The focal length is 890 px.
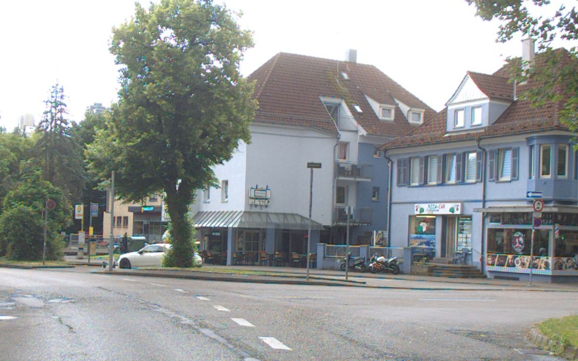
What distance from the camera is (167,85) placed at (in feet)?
109

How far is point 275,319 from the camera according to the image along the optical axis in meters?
16.5

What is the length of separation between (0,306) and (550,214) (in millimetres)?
32727

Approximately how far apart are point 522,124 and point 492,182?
337cm

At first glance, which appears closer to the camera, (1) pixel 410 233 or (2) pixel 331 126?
(1) pixel 410 233

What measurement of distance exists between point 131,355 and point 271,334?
11.2 feet

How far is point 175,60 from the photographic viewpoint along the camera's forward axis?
3432 cm

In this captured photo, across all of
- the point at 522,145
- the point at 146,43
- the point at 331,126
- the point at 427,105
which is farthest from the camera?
the point at 427,105

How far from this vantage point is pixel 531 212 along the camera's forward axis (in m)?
45.6

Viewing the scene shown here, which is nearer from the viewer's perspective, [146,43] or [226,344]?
[226,344]

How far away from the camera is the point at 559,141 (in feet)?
146

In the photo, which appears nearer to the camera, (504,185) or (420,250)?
(504,185)

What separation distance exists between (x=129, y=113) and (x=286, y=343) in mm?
23609

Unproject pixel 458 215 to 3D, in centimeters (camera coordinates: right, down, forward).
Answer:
(950, 188, 5039)

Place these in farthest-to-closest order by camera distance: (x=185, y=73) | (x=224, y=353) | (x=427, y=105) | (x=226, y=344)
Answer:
(x=427, y=105) → (x=185, y=73) → (x=226, y=344) → (x=224, y=353)

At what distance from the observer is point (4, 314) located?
1611 cm

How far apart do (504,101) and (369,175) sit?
1416 cm

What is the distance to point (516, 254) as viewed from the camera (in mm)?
46093

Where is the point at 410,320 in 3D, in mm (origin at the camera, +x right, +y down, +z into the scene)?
(2454, 2696, 17989)

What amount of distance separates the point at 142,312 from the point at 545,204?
2899 cm

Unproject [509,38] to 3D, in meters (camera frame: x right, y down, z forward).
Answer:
(4.61, -2.84, 19.11)

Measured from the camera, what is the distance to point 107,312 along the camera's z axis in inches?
660

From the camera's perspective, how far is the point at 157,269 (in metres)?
36.9
